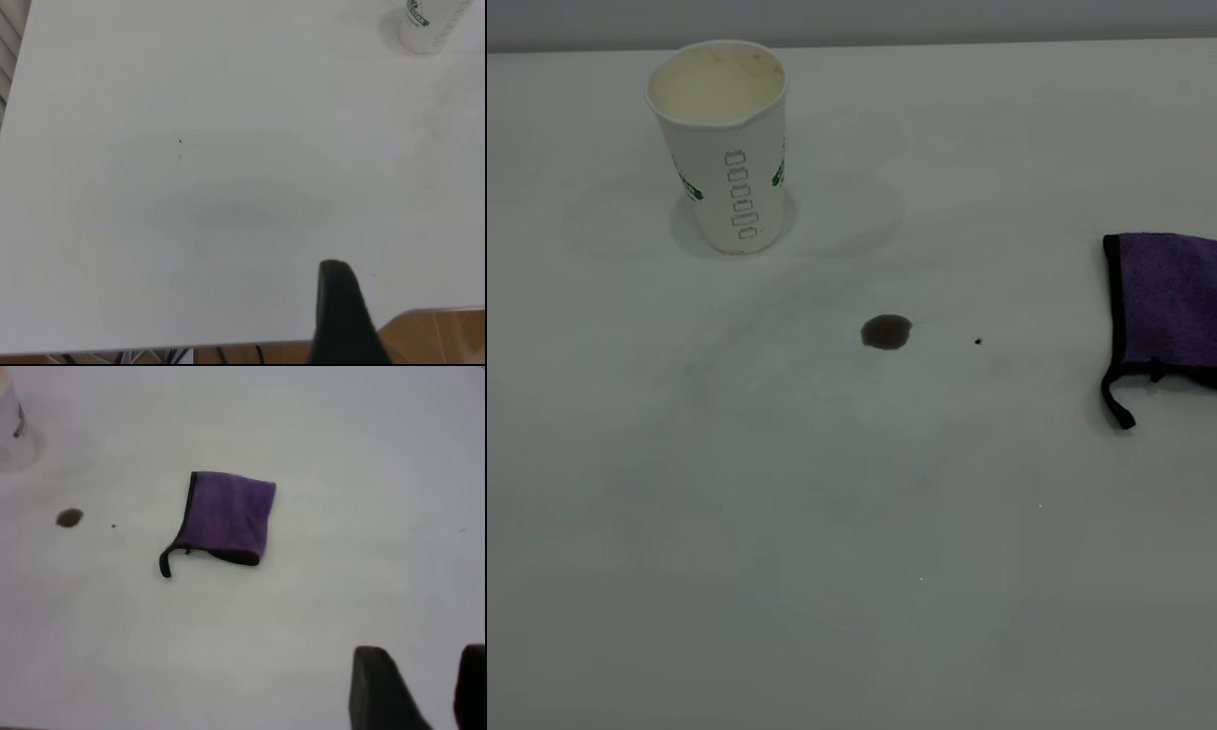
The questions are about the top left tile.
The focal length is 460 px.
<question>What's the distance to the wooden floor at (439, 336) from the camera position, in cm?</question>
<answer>126.2 cm</answer>
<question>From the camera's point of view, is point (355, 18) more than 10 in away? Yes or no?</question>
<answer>yes</answer>
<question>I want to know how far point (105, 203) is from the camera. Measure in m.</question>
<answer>0.526 m</answer>
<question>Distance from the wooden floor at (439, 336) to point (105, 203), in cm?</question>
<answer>107.2 cm</answer>
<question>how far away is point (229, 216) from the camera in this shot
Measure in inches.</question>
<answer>20.3 in</answer>
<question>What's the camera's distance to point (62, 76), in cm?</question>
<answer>60.4 cm</answer>
